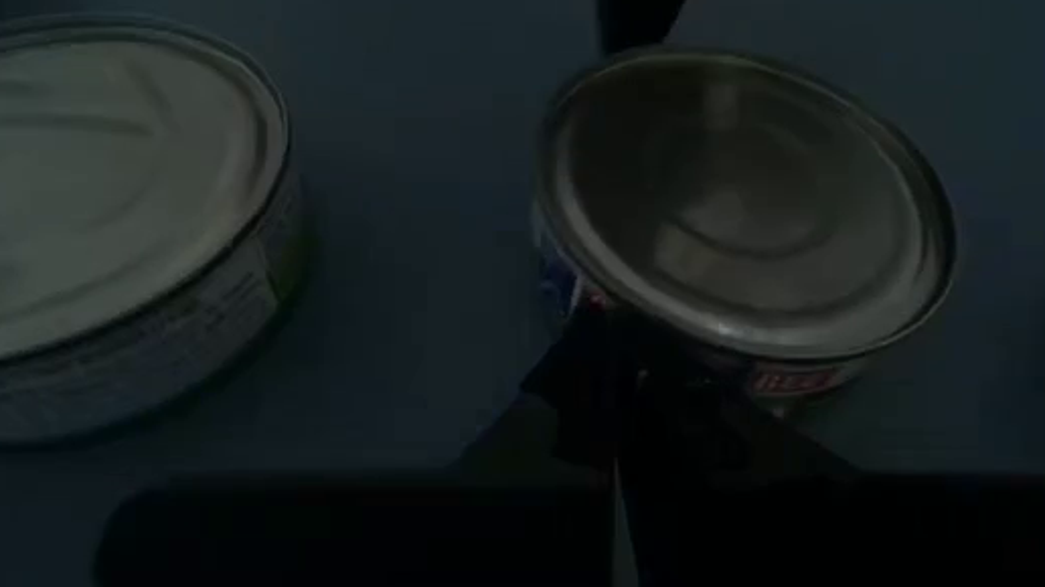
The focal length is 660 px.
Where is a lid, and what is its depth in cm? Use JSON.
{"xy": [744, 203], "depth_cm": 13.1}
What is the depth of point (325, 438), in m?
0.124
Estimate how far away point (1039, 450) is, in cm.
13.9
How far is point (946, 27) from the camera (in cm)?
24.9
